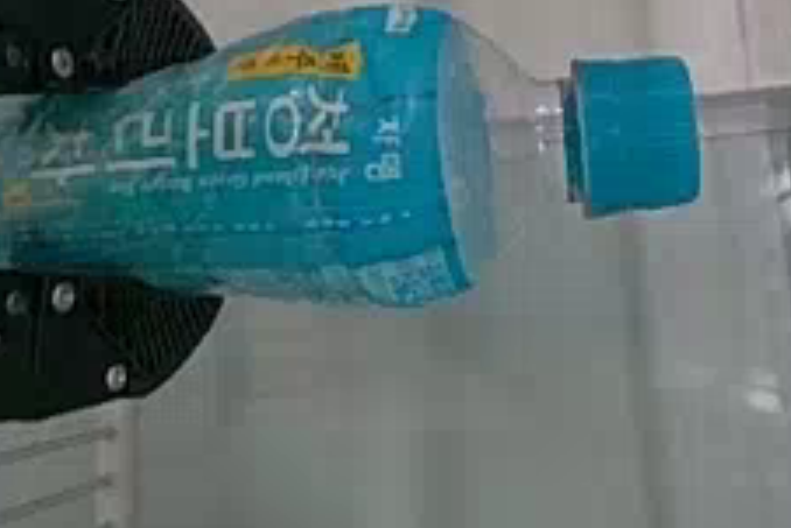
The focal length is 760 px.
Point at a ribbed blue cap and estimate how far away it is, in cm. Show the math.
Position in the image: (635, 134)
Opposite edges: (629, 61), (637, 208)
Size in the image = √((637 - 629)² + (208 - 61)²) = 147 px
Physical size ≈ 2.6 cm
Distance = focal length · physical size / size in the image = 760 · 2.6 / 147 = 13.4 cm
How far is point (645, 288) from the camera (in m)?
0.291
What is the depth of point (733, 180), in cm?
28.9
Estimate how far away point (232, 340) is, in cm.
32.2
